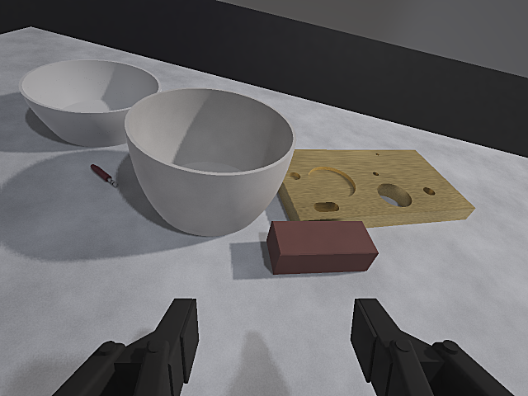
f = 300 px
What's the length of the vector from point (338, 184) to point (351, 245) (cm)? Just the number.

10.2

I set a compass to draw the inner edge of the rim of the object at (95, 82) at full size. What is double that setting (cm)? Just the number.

13.6

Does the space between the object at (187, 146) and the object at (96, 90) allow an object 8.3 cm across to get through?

nope

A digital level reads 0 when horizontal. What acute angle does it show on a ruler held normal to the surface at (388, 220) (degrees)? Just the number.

0

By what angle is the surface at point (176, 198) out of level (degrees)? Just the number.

84

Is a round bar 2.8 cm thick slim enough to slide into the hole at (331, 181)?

yep

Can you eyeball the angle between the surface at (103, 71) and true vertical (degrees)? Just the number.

14

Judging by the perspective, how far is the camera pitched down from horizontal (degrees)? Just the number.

41

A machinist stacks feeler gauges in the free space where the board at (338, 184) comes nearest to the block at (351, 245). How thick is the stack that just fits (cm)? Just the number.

0.8

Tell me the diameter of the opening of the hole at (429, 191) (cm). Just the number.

1.4

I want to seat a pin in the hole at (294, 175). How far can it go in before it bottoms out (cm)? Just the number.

0.5

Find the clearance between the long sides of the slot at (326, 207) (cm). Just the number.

1.3

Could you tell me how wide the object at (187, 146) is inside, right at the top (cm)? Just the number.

13.6

